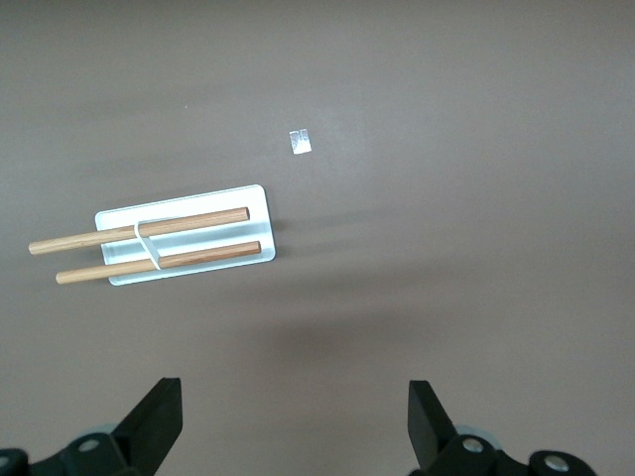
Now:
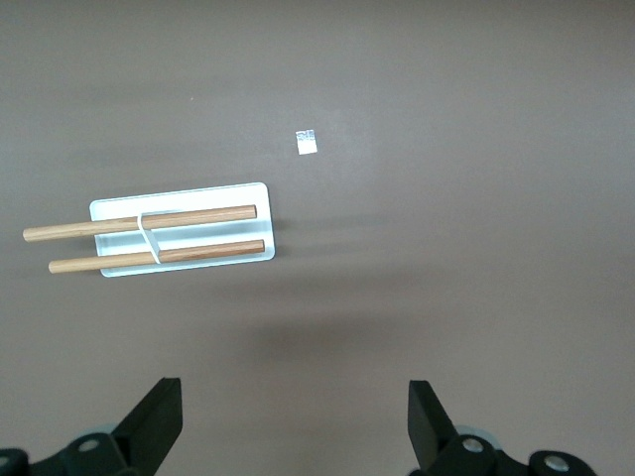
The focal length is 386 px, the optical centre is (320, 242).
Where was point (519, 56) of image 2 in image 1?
[512, 38]
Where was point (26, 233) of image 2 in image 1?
[31, 247]
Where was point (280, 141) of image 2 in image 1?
[274, 142]
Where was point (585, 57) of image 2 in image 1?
[583, 34]
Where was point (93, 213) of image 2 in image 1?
[99, 224]
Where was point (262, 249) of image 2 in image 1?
[258, 250]
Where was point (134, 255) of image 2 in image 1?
[136, 262]
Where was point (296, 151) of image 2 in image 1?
[290, 151]
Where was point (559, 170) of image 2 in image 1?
[561, 153]
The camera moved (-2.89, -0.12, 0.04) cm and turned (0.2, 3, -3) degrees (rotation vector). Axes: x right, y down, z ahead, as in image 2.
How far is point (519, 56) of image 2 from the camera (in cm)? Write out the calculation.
Match in image 1: (512, 38)
Lens distortion: small
Corrected for the turn = (512, 38) rotated by (-0.2, -3, 3) degrees = (497, 54)
Disparity in x = 497 - 519 = -22 px
Pixels from centre = 497 - 320 = 177 px
Depth = (focal length * move right - pixels from centre * move ahead) / disparity = (386 * (-2.89) - 177 * 0.04) / (-22) = (-1115.54 - 7.08) / (-22) = -1122.62 / (-22) = 51.0 cm
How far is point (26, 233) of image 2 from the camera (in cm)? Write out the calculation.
Match in image 1: (31, 247)
Lens distortion: small
Corrected for the turn = (31, 247) rotated by (-0.2, -3, 3) degrees = (-2, 232)
Disparity in x = -2 - 26 = -28 px
Pixels from centre = -2 - 320 = -322 px
Depth = (focal length * move right - pixels from centre * move ahead) / disparity = (386 * (-2.89) - (-322) * 0.04) / (-28) = (-1115.54 - (-12.88)) / (-28) = -1102.66 / (-28) = 39.4 cm
